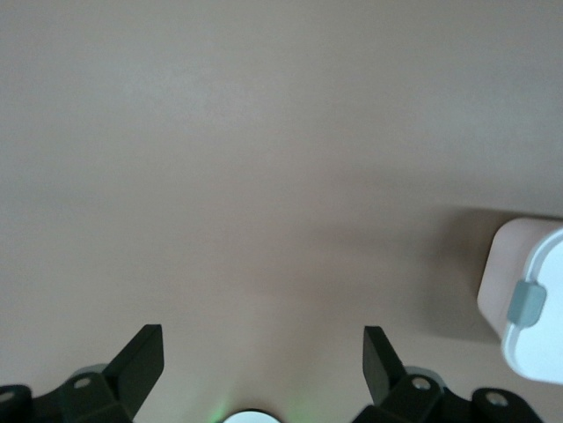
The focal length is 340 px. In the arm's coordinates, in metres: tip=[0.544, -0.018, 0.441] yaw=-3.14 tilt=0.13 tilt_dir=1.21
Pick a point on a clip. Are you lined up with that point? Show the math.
Clip: at (527, 302)
Where the gripper would land: (289, 198)
Error right in the image ≈ 0.322 m
Error up in the image ≈ -0.119 m
Image right, in the arm's axes = (cos(yaw), sin(yaw)) = (cos(-3.14), sin(-3.14)) = (-1.000, -0.002)
Image up, in the arm's axes = (-sin(yaw), cos(yaw)) = (0.002, -1.000)
Move = error right × image right + error up × image up = 0.322 × (-1.000, -0.002) + (-0.119) × (0.002, -1.000) = (-0.322, 0.118) m
Target = tip + move = (0.544, -0.018) + (-0.322, 0.118) = (0.222, 0.100) m
Length of the move = √((-0.322)² + 0.118²) = 0.343 m
Lined up (within 0.02 m)? 0.343 ≥ 0.02, so no
